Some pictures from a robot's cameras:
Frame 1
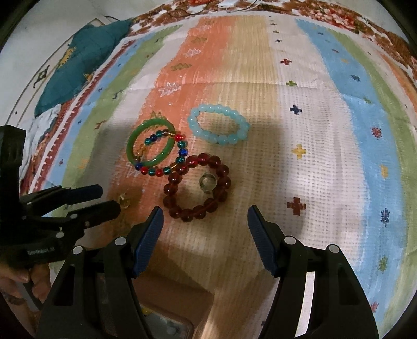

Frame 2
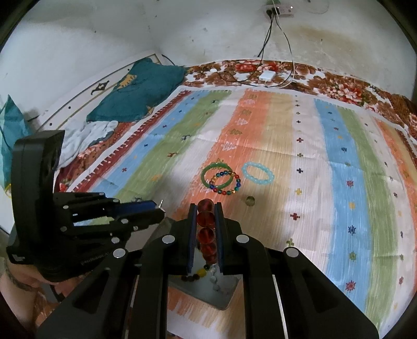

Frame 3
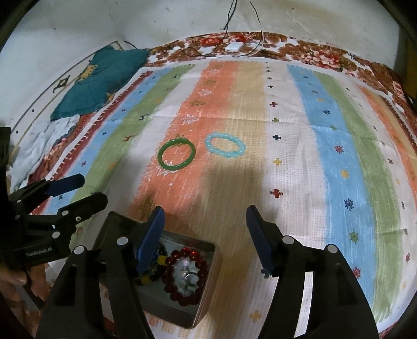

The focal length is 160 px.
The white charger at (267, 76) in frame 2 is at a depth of 72.5 cm.
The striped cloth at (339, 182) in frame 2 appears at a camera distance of 27.2 cm.
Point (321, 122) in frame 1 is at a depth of 15.1 cm.
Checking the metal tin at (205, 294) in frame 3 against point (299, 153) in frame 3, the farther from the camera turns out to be point (299, 153) in frame 3.
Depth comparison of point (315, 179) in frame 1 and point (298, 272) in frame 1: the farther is point (315, 179) in frame 1.
